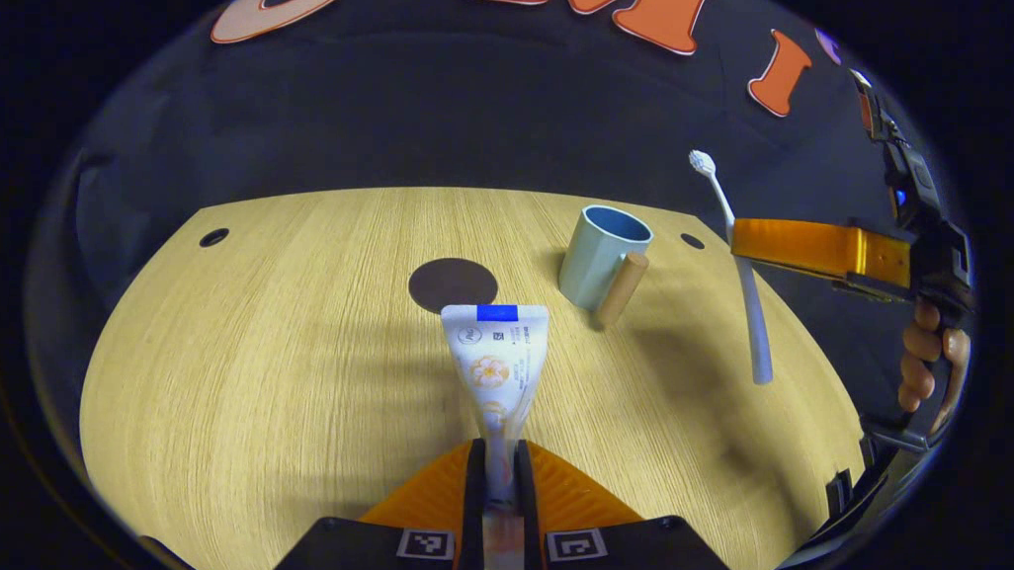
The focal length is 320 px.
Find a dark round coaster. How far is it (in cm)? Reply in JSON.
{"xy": [453, 284], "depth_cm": 31.8}
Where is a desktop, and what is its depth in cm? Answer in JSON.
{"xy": [262, 393], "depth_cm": 19.5}
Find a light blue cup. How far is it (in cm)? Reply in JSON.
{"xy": [603, 255], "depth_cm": 27.6}
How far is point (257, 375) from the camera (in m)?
0.20
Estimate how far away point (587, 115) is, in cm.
38.8
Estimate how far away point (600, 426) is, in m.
0.23
